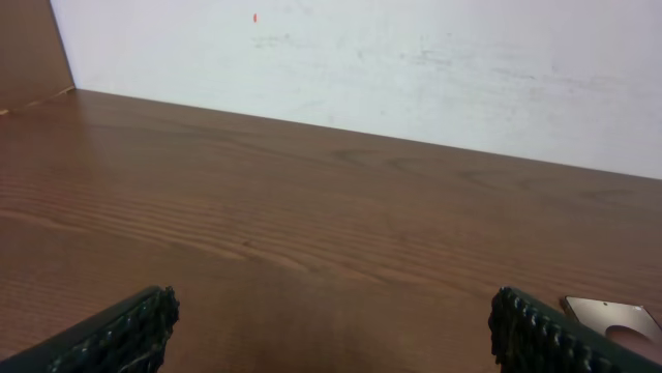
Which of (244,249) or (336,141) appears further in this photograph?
(336,141)

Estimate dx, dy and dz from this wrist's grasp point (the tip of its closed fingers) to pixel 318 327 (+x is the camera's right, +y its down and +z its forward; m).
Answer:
(-0.012, 0.079, 0.173)

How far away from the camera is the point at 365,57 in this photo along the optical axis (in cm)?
53.2

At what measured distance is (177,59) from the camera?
1.856 ft

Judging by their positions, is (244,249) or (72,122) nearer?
(244,249)

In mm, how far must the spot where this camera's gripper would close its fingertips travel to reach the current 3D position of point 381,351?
191

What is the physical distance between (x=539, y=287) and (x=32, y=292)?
45.1cm

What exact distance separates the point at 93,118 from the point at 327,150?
37.1 cm

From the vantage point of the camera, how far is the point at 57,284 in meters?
0.270

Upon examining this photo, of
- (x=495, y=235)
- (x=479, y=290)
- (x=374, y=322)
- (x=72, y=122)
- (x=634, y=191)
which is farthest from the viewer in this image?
(x=634, y=191)

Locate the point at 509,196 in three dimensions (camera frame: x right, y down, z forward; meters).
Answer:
(0.251, 0.014, 0.478)

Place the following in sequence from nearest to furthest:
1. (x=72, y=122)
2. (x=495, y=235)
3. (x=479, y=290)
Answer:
1. (x=479, y=290)
2. (x=495, y=235)
3. (x=72, y=122)

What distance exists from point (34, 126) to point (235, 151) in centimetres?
29.2

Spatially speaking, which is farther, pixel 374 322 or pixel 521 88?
pixel 521 88

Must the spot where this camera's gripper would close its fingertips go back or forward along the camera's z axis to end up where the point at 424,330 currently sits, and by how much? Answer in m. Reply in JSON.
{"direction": "forward", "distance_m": 0.184}

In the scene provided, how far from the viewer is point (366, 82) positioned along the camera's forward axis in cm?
55.1

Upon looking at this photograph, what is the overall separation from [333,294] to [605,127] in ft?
1.797

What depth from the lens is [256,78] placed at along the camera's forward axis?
56.7 cm

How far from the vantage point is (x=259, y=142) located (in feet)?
1.703

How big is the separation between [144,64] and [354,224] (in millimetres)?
474

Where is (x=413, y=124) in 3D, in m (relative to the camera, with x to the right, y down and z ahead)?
(0.137, -0.106, 0.578)

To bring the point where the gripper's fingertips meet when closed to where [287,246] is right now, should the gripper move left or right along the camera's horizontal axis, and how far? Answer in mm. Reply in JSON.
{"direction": "left", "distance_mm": 46}

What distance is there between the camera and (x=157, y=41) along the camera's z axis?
21.84 inches

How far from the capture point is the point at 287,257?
32.8 cm

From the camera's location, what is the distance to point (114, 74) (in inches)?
23.24

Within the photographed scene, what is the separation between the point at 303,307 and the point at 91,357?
22.7cm

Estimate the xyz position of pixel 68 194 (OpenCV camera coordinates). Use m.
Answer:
(-0.290, 0.008, 0.364)
